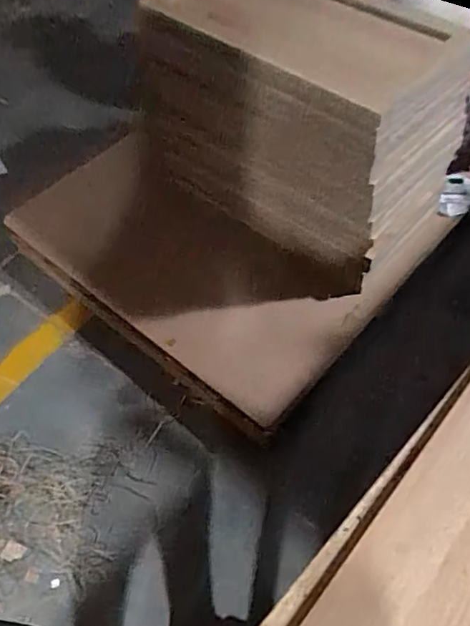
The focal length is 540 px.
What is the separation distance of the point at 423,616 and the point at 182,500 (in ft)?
3.213

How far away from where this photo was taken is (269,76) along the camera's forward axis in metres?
1.181

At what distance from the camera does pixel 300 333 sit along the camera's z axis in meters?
1.783

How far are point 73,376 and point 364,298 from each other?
33.93 inches

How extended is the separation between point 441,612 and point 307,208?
1.147 m

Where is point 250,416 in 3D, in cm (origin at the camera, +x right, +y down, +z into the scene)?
(3.8, 26.1, 137.8)

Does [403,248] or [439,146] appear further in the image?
[403,248]

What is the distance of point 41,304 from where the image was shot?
5.655ft

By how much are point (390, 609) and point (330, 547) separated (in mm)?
72

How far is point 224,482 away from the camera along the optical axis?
4.505 feet

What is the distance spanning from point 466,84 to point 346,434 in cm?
86.7

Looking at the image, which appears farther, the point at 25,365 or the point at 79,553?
the point at 25,365

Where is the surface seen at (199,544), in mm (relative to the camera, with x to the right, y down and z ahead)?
(-84, 557, 1315)

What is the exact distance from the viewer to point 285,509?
132.9 cm

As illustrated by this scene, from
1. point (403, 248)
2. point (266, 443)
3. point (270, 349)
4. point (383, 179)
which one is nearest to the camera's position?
point (383, 179)

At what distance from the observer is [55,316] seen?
1.700m

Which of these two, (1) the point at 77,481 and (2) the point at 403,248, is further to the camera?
(2) the point at 403,248

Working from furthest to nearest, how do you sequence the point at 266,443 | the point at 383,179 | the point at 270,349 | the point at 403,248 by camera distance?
the point at 270,349 > the point at 403,248 > the point at 266,443 > the point at 383,179

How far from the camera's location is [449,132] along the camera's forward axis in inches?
52.73

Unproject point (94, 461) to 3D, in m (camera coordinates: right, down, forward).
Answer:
(-0.365, 0.388, 1.426)

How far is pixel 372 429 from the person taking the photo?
4.344 feet

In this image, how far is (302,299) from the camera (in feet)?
5.179

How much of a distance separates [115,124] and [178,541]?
140.0 cm
